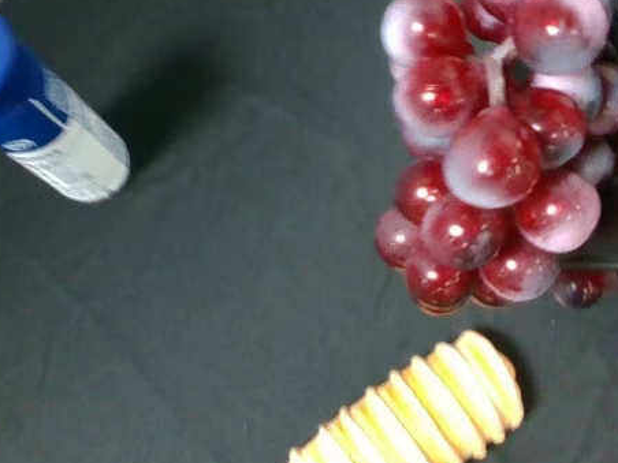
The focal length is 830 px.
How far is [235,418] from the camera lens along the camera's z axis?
50.3 centimetres

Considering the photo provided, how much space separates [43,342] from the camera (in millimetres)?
520

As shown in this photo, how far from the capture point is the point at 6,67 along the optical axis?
356 mm

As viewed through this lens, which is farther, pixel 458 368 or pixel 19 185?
pixel 19 185

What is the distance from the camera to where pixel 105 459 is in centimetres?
50.3

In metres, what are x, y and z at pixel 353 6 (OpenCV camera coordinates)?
(0.028, -0.144, 0.530)

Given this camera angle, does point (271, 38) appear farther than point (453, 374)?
Yes

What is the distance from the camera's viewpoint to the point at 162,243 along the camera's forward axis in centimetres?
52.6

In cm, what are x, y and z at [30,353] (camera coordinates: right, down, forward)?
(-17.5, 7.6, 52.0)

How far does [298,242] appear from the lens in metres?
0.52

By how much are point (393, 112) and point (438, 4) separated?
0.33 meters

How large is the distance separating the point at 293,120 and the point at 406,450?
0.686ft

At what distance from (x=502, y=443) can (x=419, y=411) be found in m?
0.07

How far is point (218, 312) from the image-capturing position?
0.52 metres

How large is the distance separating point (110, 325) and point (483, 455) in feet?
0.78

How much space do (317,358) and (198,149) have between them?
0.15 metres

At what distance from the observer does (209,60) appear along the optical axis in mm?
532

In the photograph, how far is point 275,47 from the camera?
0.53 meters

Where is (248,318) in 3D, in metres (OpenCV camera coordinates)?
(-0.038, 0.054, 0.514)

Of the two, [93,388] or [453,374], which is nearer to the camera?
[453,374]

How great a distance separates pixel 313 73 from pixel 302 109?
2.5 cm
